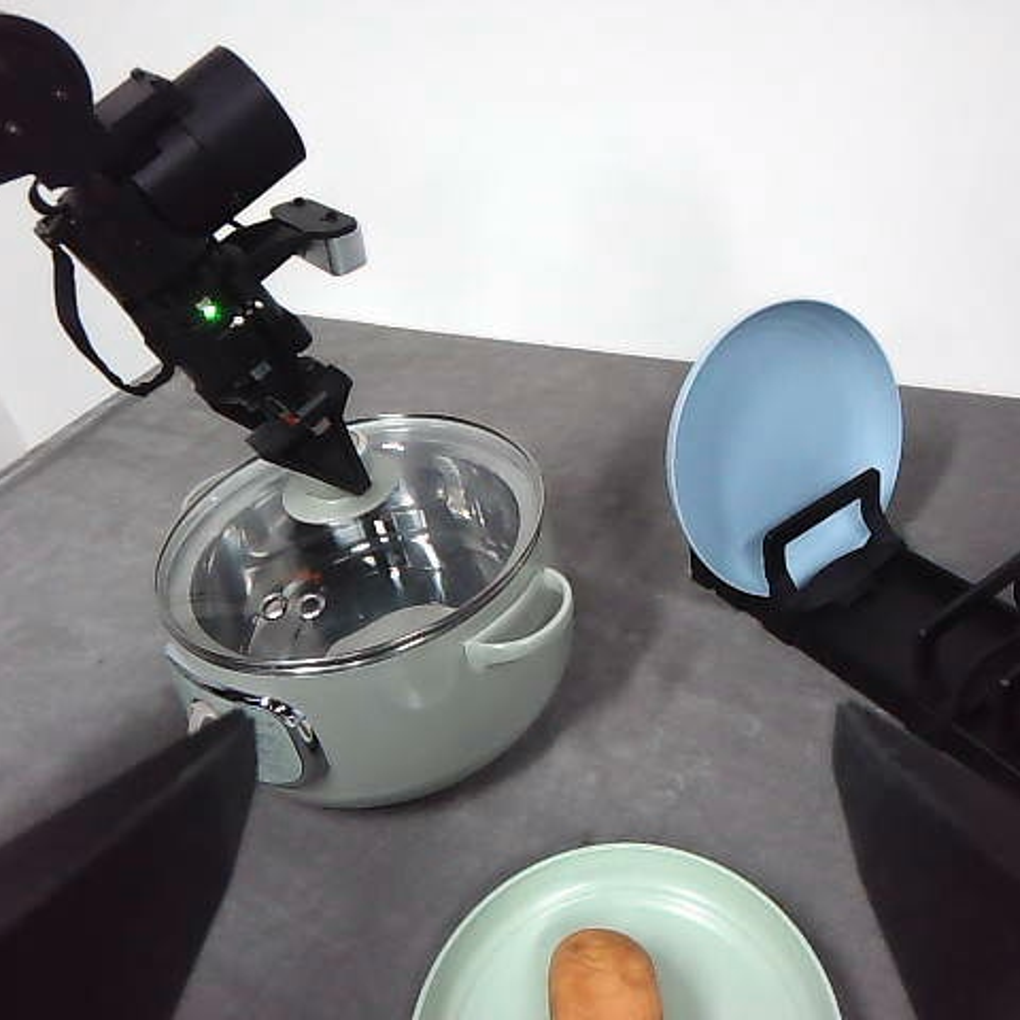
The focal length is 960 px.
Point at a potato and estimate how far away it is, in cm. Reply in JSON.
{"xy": [604, 982], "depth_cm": 43.3}
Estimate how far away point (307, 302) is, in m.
1.175
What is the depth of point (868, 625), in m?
0.640
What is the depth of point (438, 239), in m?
1.030
